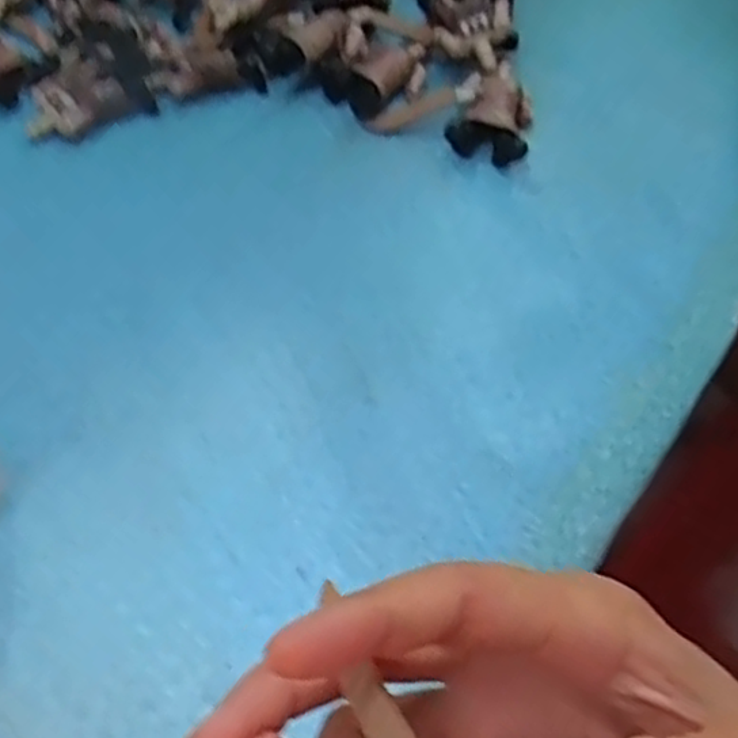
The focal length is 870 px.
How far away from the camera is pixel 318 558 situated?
30.4 cm

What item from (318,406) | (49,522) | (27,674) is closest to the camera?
(27,674)

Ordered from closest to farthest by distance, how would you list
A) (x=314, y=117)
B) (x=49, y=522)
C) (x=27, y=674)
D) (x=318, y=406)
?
(x=27, y=674)
(x=49, y=522)
(x=318, y=406)
(x=314, y=117)

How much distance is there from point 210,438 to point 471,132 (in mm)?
198

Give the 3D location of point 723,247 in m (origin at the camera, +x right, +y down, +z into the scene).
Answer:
(0.161, -0.055, 0.400)

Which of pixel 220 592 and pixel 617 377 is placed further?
pixel 617 377

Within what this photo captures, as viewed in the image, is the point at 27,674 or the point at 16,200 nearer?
the point at 27,674

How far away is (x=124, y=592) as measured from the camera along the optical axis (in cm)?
29.2

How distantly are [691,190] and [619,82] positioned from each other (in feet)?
0.30

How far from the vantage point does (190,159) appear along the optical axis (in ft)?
1.31

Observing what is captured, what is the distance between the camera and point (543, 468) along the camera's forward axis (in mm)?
328

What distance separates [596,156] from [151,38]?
227 millimetres

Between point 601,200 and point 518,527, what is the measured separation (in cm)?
17.8

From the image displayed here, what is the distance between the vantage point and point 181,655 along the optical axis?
0.925ft

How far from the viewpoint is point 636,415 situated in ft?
1.13

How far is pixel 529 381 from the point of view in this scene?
0.35 metres

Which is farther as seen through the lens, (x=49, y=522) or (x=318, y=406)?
(x=318, y=406)

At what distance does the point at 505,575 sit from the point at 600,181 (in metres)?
0.29

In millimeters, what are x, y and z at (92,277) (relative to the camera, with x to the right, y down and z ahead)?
(-115, -38, 360)

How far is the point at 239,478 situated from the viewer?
1.046ft

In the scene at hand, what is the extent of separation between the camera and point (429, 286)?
0.37m

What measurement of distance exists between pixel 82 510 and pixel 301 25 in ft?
0.86

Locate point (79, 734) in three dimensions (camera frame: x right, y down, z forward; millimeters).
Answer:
(-88, 111, 267)
